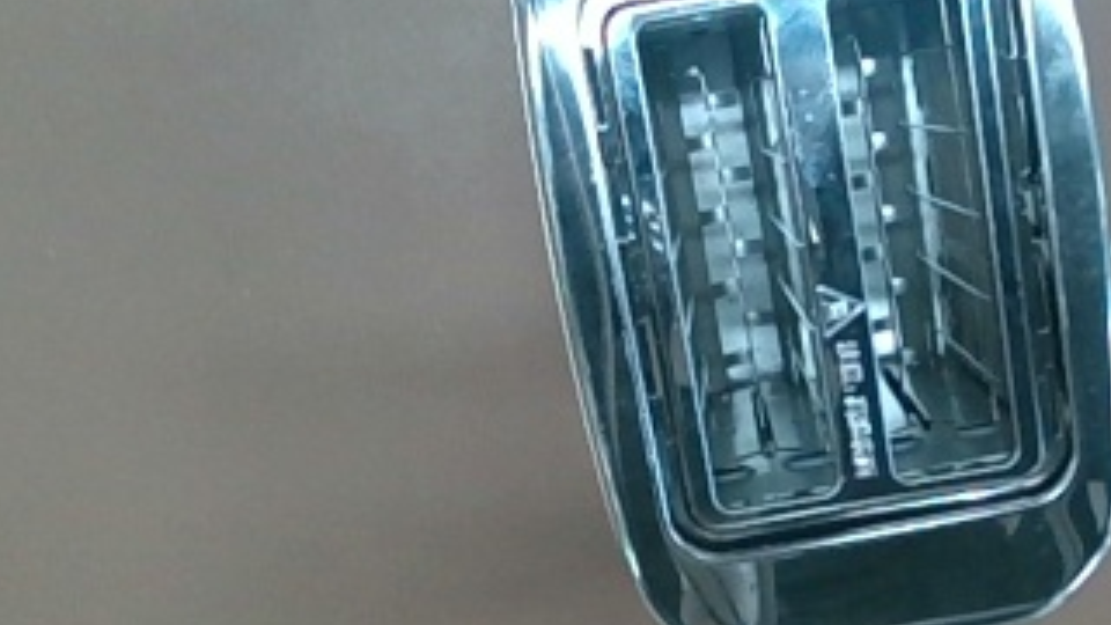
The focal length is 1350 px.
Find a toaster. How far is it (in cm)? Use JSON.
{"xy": [817, 227], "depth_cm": 37.5}
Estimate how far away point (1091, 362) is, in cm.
38.3
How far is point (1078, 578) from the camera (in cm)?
39.5
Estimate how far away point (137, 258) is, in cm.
55.2
